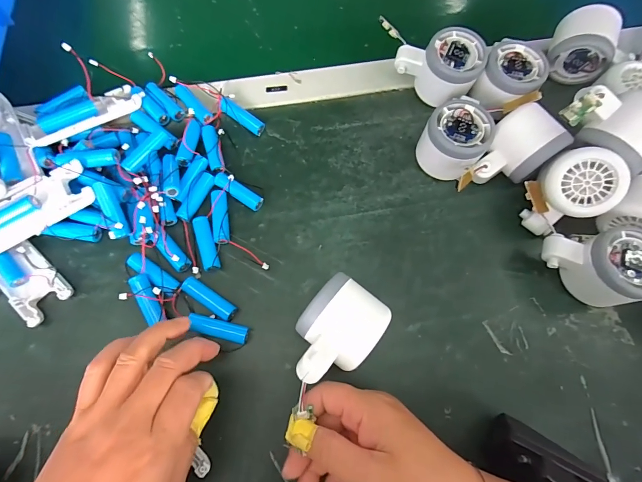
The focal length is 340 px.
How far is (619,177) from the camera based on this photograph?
27.3 centimetres

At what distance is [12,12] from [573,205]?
1.925ft

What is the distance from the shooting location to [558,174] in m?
0.292

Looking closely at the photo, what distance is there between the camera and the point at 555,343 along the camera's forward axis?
293mm

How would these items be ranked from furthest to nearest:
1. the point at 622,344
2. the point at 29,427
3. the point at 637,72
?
the point at 637,72
the point at 622,344
the point at 29,427

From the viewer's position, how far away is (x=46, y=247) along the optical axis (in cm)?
30.7

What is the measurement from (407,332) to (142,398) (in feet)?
0.667

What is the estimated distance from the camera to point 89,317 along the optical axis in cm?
29.3

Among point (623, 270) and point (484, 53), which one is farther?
point (484, 53)

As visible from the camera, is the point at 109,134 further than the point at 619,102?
Yes

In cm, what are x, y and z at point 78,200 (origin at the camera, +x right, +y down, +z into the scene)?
(-20.7, -3.5, 29.0)

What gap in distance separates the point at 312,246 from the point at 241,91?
0.190m

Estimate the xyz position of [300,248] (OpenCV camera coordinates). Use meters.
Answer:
(-0.020, 0.007, 0.317)

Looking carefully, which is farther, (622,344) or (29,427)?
(622,344)

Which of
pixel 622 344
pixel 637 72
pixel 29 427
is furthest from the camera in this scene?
pixel 637 72

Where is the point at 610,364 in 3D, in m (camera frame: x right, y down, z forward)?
(0.245, 0.104, 0.286)

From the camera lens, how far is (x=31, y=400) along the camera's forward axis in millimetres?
269

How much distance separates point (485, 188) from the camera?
340 mm

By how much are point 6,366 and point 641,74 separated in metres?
0.626

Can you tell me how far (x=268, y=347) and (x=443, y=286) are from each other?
0.166 m

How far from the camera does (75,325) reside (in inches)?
11.41

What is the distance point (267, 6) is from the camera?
1.368ft

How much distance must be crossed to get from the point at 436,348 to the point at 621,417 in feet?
0.505
